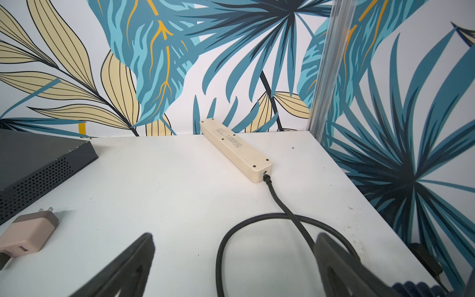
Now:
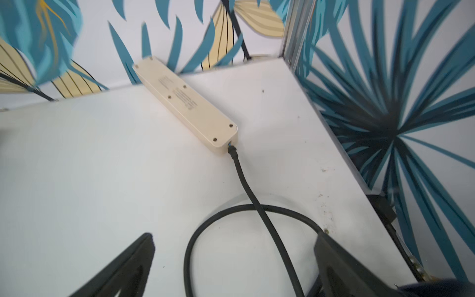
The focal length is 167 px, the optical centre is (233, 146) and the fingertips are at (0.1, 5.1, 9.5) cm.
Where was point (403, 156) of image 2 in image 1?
[427, 200]
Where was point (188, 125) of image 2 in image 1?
[233, 159]
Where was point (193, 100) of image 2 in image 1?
[240, 142]
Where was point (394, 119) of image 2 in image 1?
[409, 167]
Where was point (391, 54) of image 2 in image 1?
[392, 119]
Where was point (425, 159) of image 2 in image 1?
[448, 198]
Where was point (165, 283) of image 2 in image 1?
[197, 272]
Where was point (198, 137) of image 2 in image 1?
[239, 168]
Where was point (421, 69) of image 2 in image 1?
[415, 127]
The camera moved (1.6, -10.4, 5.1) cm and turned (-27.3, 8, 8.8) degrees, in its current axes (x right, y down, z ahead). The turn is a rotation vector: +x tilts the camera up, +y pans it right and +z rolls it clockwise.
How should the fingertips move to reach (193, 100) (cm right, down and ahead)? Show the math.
In image 1: (240, 142)
Lens distortion: small
Without the rotation = (240, 142) rotated by (27.3, -8, -8.8) degrees = (208, 55)
Shift in y = 55 - 100 = -45 px
Pixels from centre = 55 - 146 = -91 px
Depth = (focal length * move down - pixels from centre * move ahead) / shift = (167 * (-10.4) - (-91) * 5.1) / (-45) = (-1736.8 - (-464.1)) / (-45) = -1272.7 / (-45) = 28.3 cm
Right of the camera ≈ -6.8 cm
Down from the camera ≈ -7.3 cm
Offset = (right, down, depth) - fingertips = (-6.8, -7.3, 28.3) - (0.1, 5.1, 9.5) = (-6.9, -12.4, 18.8) cm
Between the fingers? no
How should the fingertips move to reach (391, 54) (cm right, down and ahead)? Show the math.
In image 1: (392, 119)
Lens distortion: small
Without the rotation = (392, 119) rotated by (27.3, -8, -8.8) degrees = (372, 5)
Shift in y = 5 - 54 = -49 px
Pixels from centre = 5 - 146 = -141 px
Depth = (focal length * move down - pixels from centre * move ahead) / shift = (167 * (-10.4) - (-141) * 5.1) / (-49) = (-1736.8 - (-719.1)) / (-49) = -1017.7 / (-49) = 20.8 cm
Right of the camera ≈ 19.9 cm
Down from the camera ≈ -10.7 cm
Offset = (right, down, depth) - fingertips = (19.9, -10.7, 20.8) - (0.1, 5.1, 9.5) = (19.8, -15.8, 11.3) cm
Between the fingers? no
